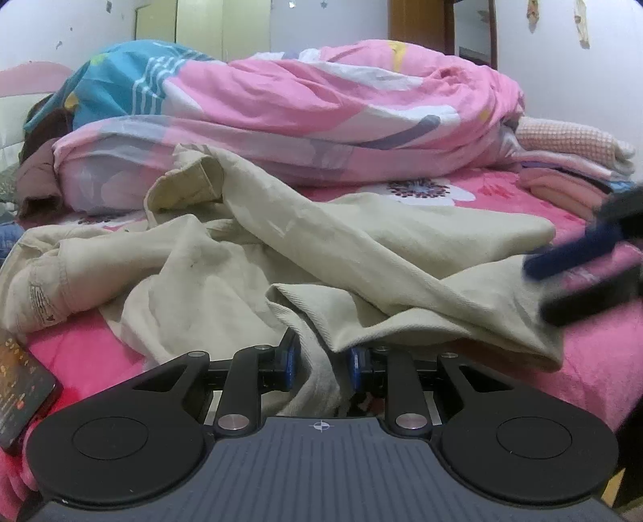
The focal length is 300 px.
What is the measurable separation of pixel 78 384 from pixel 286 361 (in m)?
0.177

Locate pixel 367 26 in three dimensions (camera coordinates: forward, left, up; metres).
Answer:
(2.072, -0.397, 2.114)

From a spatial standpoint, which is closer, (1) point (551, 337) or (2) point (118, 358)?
(1) point (551, 337)

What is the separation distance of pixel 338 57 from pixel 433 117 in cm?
24.3

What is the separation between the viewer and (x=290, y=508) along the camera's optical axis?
0.127 ft

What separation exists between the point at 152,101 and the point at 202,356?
50.7 cm

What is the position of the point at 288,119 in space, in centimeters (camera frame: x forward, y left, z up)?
(43.6, 5.4, 22.5)

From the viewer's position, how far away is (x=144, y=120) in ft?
1.336

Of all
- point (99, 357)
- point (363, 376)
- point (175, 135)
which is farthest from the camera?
point (175, 135)

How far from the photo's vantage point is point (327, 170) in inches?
19.72

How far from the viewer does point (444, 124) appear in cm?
53.2

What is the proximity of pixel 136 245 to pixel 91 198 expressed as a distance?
1.225 ft

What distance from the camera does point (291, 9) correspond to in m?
1.929

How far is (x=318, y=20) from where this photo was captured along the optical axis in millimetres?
2013

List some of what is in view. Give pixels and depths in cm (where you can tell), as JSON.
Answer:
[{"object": "bed", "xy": [595, 386]}, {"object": "dark flat packet", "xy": [20, 386]}, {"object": "beige garment", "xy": [362, 241]}, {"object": "bunched pink duvet", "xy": [306, 109], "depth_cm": 42.9}]

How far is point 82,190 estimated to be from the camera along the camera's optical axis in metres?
0.411

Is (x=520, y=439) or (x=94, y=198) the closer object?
(x=520, y=439)

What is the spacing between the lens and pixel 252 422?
2.46 inches
